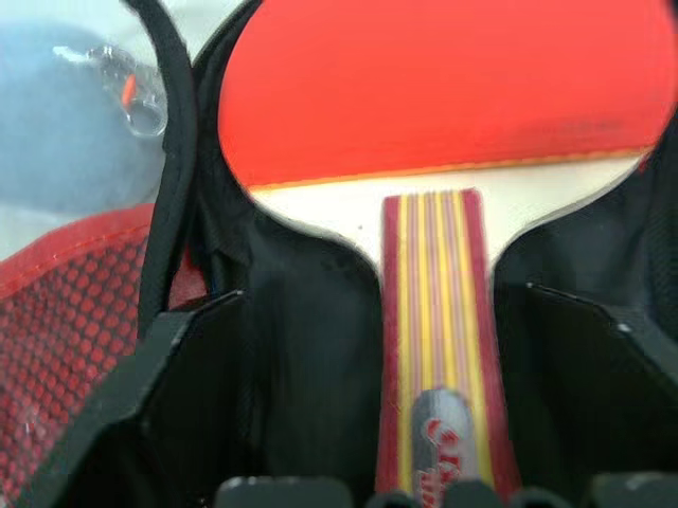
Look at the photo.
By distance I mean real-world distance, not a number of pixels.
Query: What's the spatial distance between pixel (263, 398) and pixel (496, 359)? Tell me briefly.
Result: Pixel (263, 398) and pixel (496, 359) sit about 56 mm from each other.
Query: Kindly provide the distance between pixel (428, 157) and the table tennis paddle at (445, 95). Answer in a sentence.
Result: A string stretched from pixel (428, 157) to the table tennis paddle at (445, 95) would measure 19 mm.
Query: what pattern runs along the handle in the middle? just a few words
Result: lengthwise yellow and dark pink stripes
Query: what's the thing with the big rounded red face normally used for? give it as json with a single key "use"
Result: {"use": "hitting the ball in table tennis"}
Query: Pixel (327, 147) and the spot at (308, 339): distance? Answer in a sentence.
Result: The real-world distance between pixel (327, 147) and the spot at (308, 339) is approximately 52 mm.
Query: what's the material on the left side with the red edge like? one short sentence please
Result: it's a red mesh with lots of small holes and a solid red trim.
Query: What distance separates pixel (616, 204) from pixel (336, 39)? Tell me briefly.
Result: The estimated distance from pixel (336, 39) to pixel (616, 204) is 90 mm.
